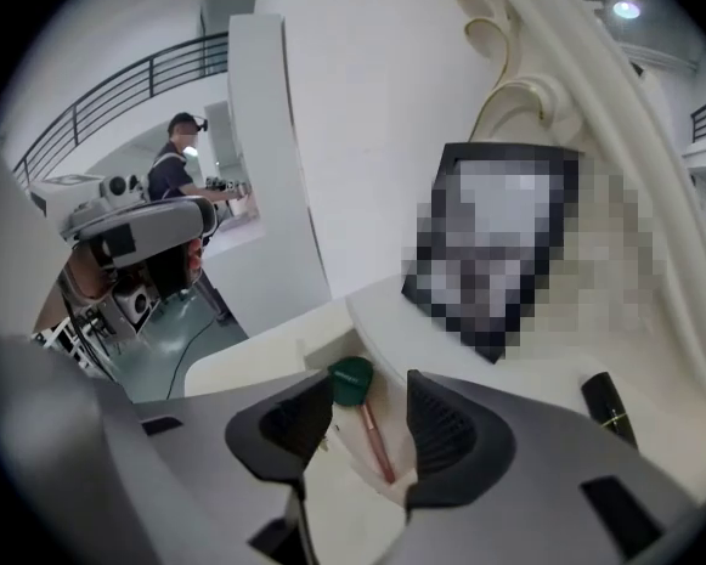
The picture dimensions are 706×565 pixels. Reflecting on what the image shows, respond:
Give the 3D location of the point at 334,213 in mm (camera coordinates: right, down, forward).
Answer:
(-67, -247, 633)

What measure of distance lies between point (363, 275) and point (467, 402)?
1.774 ft

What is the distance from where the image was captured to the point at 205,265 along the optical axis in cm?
81.7

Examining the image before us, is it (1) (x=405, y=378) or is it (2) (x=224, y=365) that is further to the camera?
(2) (x=224, y=365)

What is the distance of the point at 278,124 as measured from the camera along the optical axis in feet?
2.202

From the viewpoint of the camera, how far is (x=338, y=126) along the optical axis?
0.398 metres

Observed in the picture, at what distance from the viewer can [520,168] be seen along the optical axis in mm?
84

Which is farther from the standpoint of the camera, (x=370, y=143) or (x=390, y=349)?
(x=370, y=143)

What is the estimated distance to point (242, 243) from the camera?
2.818ft

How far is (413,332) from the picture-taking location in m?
0.154

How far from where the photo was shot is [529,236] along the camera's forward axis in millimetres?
87

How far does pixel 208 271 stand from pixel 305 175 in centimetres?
69.4

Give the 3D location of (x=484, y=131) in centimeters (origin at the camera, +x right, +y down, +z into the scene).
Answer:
(11.0, -13.0, 10.8)

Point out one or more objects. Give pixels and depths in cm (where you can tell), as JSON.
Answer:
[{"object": "black tube", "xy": [609, 408]}, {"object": "open vanity drawer", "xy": [357, 442], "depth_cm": 15.1}, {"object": "round green jar", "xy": [353, 380], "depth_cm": 18.3}]

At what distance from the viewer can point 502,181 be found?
0.098 meters

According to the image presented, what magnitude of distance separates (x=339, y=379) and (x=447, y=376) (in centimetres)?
11.6

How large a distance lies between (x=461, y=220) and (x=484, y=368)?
119mm

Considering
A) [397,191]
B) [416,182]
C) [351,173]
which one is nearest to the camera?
[416,182]
